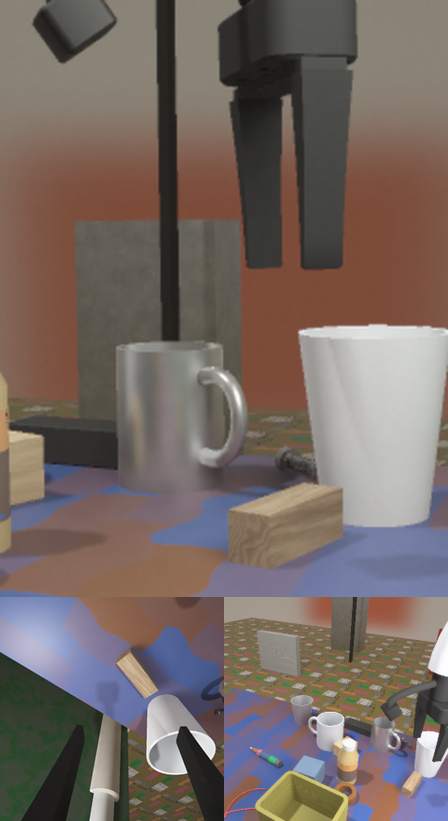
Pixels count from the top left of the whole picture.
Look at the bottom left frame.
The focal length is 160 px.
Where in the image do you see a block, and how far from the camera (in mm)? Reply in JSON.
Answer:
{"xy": [136, 673], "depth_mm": 221}

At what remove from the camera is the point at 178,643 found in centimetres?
21.9

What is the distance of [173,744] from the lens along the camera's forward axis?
0.839 ft

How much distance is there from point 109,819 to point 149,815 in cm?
194.9

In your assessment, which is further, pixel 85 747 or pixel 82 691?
pixel 85 747

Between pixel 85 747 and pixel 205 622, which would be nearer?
pixel 205 622

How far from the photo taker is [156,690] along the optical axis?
23.4 cm

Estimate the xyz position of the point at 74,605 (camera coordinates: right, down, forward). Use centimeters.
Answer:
(-4.6, -12.7, 20.3)

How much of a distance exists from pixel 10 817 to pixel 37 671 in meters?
0.26

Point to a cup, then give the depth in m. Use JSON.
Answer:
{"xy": [168, 724], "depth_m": 0.195}

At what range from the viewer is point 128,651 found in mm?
217

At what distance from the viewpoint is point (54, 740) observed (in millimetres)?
456

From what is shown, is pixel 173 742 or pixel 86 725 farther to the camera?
pixel 86 725

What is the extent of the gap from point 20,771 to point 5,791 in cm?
4.4

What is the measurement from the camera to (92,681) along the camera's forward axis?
261mm

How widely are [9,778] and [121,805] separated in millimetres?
282

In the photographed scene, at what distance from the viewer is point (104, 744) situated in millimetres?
528

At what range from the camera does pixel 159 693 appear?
26.6cm

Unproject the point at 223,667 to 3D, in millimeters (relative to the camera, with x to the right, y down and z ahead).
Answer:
(162, -61, 233)
